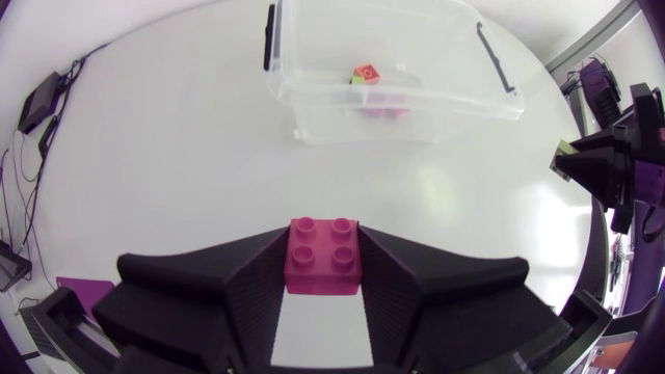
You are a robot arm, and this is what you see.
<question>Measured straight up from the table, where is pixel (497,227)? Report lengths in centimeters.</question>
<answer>0 centimeters</answer>
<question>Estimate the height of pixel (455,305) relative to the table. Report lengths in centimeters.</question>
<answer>28 centimeters</answer>
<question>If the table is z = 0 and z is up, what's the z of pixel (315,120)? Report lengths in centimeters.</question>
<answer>2 centimeters</answer>
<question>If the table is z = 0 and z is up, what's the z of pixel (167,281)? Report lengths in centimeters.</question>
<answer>28 centimeters</answer>
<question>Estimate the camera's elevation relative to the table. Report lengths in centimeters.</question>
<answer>32 centimeters</answer>
